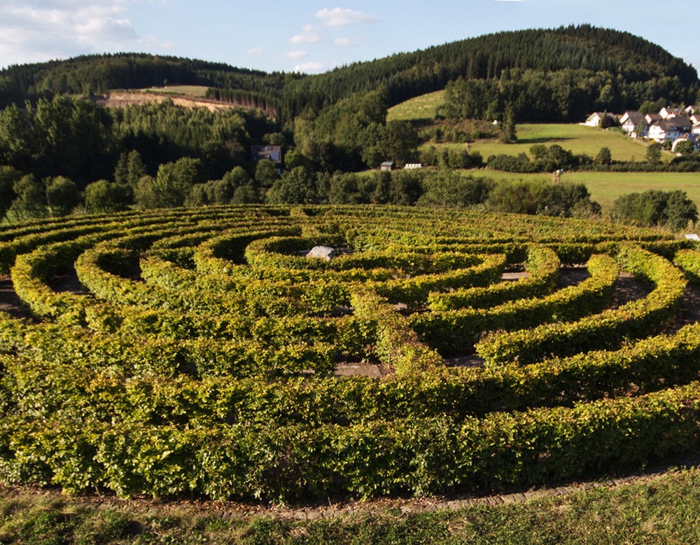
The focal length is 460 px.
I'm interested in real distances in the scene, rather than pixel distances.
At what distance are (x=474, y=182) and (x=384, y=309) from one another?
205 feet

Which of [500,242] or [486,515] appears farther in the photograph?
[500,242]

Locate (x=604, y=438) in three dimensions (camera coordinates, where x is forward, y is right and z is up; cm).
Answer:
(1095, 606, -396)

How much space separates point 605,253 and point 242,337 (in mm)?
23027

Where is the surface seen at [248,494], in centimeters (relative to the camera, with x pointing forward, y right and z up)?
(1071, -237, -518)

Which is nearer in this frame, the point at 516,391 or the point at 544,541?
the point at 544,541

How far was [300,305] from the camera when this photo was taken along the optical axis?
18.5 m

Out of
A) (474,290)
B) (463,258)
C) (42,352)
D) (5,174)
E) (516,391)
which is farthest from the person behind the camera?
(5,174)

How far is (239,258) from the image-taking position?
29.2 meters

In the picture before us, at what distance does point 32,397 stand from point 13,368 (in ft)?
3.92

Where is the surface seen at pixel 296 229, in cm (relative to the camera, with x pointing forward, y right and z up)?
(3250, -379, 305)

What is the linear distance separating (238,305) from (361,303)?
488 cm

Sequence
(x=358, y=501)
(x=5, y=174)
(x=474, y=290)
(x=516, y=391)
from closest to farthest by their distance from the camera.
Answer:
(x=358, y=501) < (x=516, y=391) < (x=474, y=290) < (x=5, y=174)

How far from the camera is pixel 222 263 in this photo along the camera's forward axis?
23.3 m

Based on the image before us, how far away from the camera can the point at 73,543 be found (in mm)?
8984

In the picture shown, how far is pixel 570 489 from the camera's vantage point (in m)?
10.8

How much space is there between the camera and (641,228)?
35750mm

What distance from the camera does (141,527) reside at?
31.3 feet

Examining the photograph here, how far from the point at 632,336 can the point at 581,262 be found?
42.0ft

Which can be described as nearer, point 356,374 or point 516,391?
point 516,391

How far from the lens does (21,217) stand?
2234 inches

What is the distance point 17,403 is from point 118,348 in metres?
2.91

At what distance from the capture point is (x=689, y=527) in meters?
9.02
